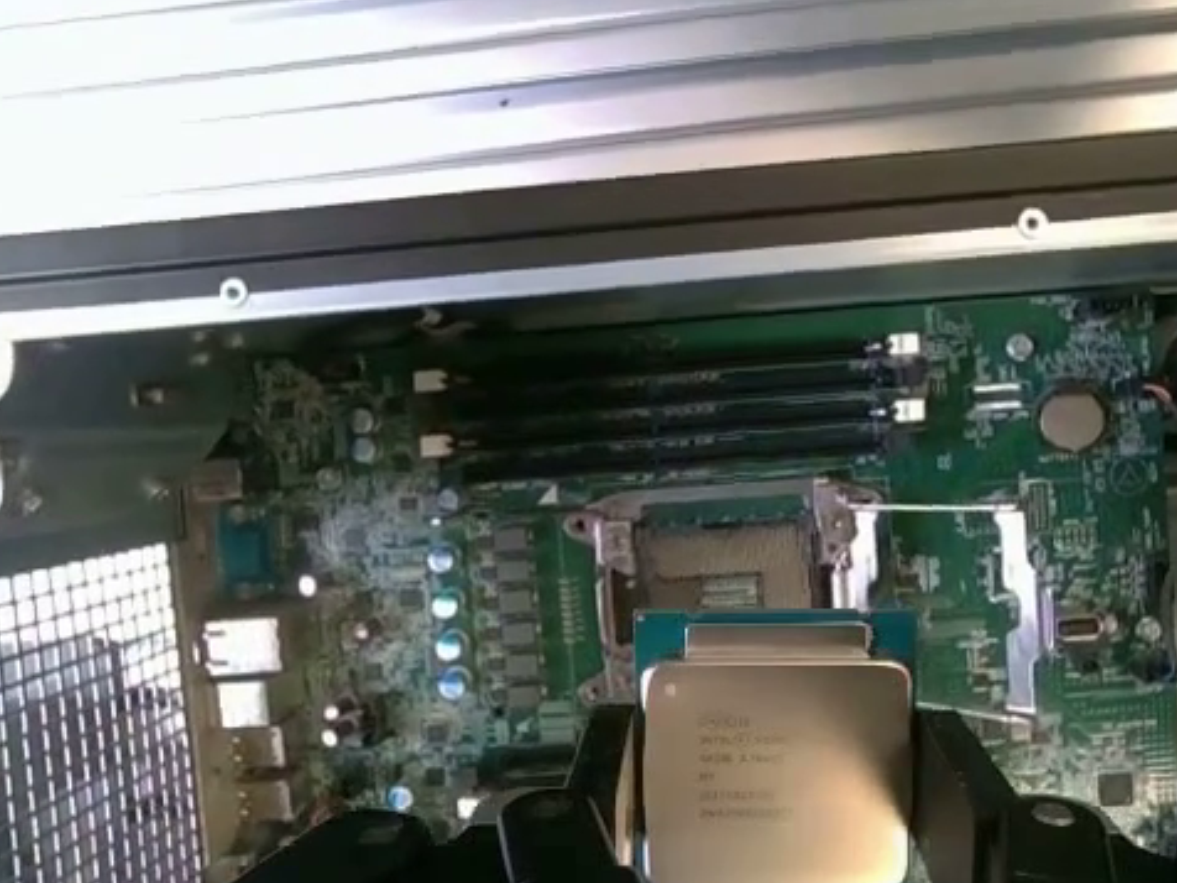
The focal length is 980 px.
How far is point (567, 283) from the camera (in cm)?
16.3
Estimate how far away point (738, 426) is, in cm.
31.2
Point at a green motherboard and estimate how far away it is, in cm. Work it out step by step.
Location: (473, 498)
Opposite edges: (229, 601), (1166, 570)
Size in the image = √((1166 - 229)² + (601 - 570)²) = 938 px
True size ≈ 30.0 cm
Depth = focal length · true size / size in the image = 980 · 30.0 / 938 = 31.3 cm
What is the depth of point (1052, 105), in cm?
33.4
